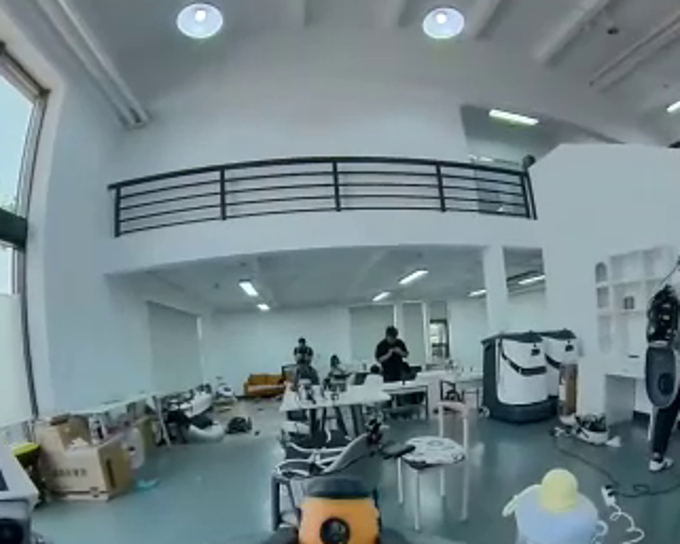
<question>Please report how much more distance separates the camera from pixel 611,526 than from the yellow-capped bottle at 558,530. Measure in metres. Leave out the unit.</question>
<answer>0.86</answer>
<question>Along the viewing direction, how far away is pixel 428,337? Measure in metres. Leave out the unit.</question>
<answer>5.42</answer>
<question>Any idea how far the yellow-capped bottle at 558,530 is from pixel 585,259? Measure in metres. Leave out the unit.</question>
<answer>4.33</answer>
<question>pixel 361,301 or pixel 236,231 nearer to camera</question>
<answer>pixel 236,231</answer>
